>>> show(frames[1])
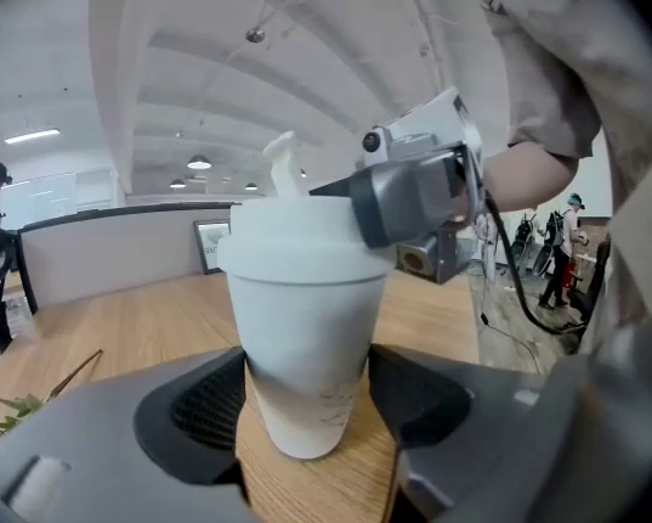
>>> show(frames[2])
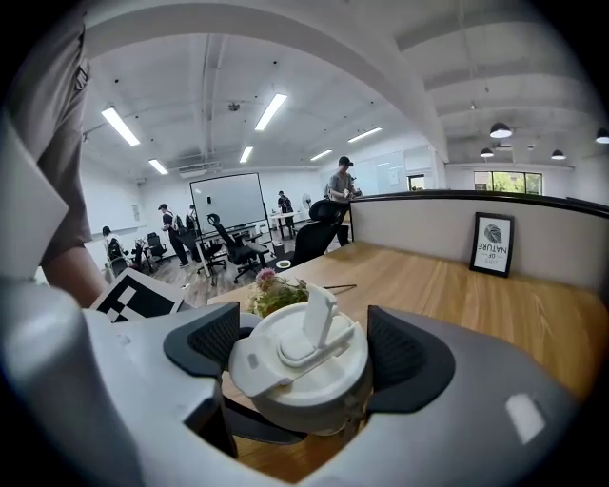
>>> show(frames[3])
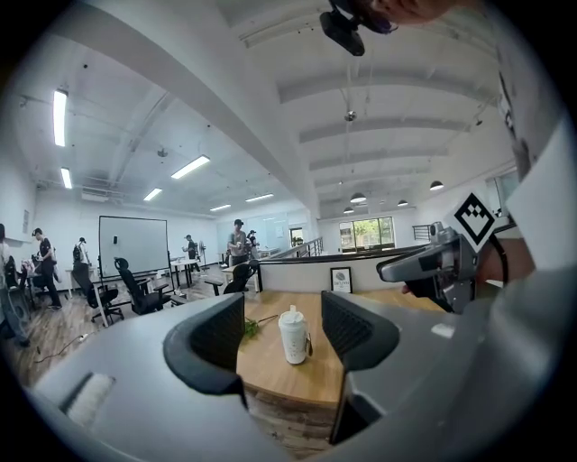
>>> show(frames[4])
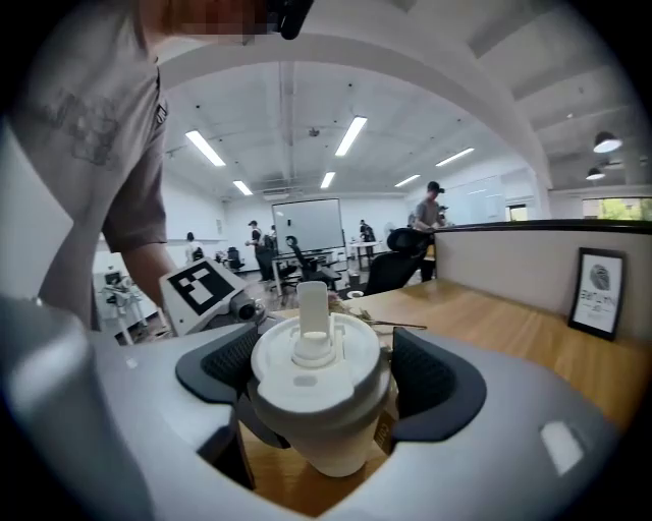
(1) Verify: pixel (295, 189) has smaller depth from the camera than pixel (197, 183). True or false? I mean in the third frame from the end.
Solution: false
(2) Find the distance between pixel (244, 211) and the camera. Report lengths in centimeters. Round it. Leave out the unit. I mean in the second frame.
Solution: 249
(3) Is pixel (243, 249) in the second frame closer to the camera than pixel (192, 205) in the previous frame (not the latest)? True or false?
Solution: true
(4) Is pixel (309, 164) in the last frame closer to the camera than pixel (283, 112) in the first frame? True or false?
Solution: false
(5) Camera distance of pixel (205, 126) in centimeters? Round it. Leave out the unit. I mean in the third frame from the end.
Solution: 267
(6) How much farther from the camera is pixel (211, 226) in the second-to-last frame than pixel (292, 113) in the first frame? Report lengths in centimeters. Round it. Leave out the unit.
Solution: 245
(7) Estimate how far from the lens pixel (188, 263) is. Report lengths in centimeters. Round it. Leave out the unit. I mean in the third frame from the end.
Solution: 344
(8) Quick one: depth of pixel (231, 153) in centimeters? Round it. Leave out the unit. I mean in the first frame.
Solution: 529
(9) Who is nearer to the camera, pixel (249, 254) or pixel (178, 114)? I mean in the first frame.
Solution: pixel (249, 254)
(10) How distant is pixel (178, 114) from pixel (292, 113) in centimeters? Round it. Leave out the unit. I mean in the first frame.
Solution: 283
